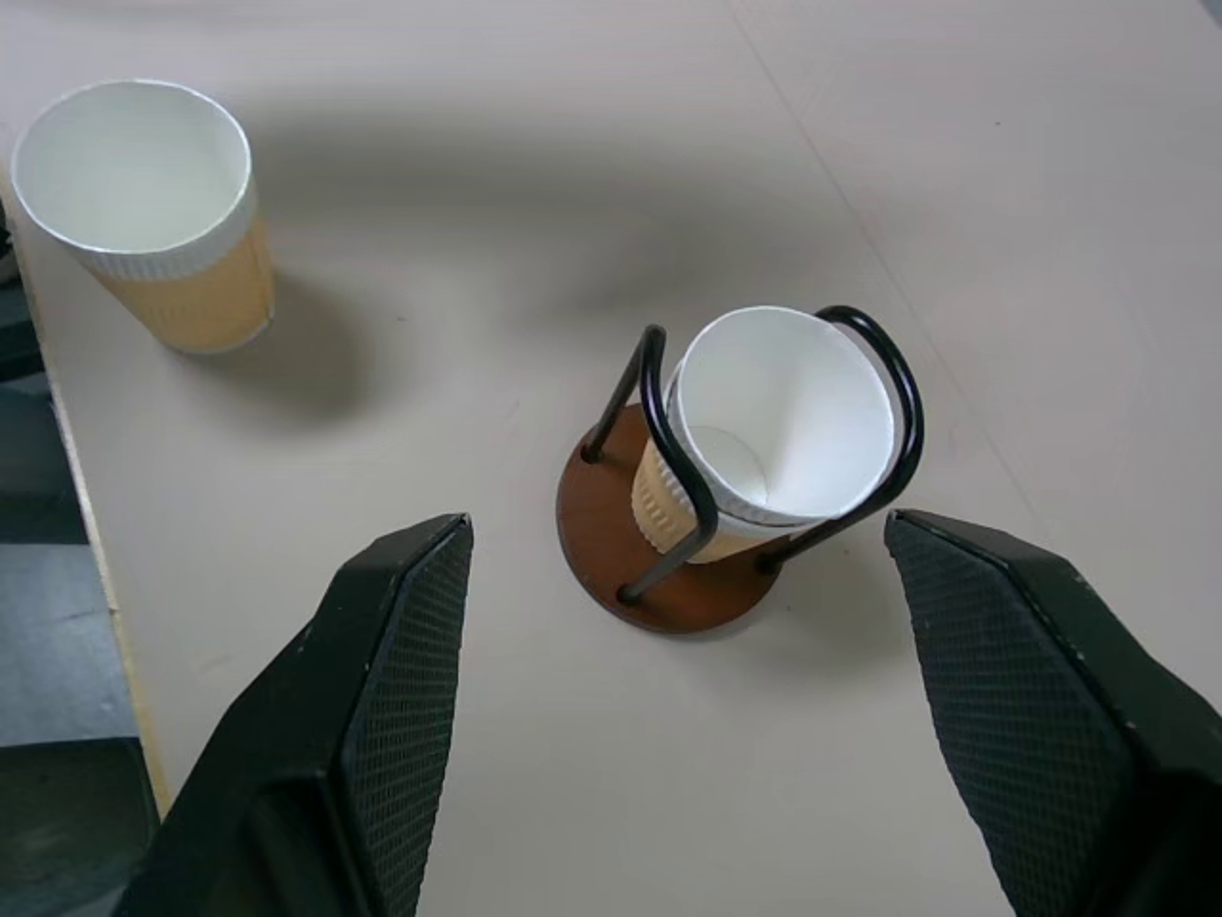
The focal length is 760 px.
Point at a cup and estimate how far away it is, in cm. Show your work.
Pixel: (134, 167)
Edge pixels: (98, 277), (240, 128)
Span in pixels = sqrt((240 - 98)^2 + (277 - 128)^2) = 206 px
Physical span ≈ 6.9 cm
Distance from the camera = focal length * physical span / span in pixels = 760 * 6.9 / 206 = 25.5 cm
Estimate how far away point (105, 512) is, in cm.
29.3
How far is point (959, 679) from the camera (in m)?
0.086
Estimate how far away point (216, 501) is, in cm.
30.3
